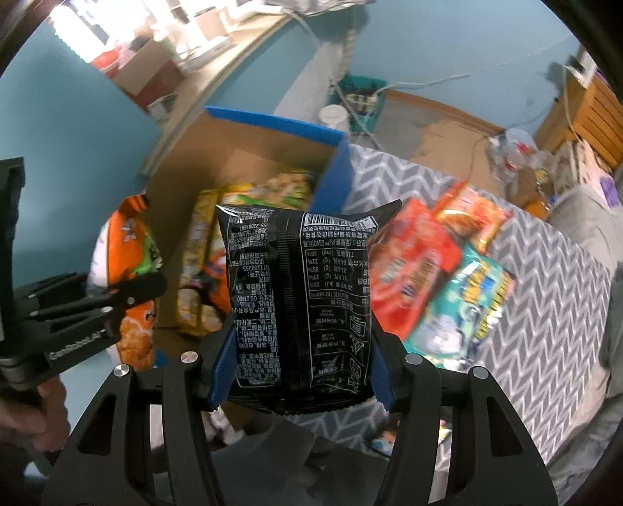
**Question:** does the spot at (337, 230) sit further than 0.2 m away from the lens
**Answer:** No

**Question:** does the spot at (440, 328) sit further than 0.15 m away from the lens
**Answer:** Yes

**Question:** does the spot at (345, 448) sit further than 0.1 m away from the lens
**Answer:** Yes

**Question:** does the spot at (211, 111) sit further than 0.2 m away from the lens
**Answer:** Yes

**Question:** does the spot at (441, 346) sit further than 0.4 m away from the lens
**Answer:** No

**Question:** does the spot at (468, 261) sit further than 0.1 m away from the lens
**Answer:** Yes

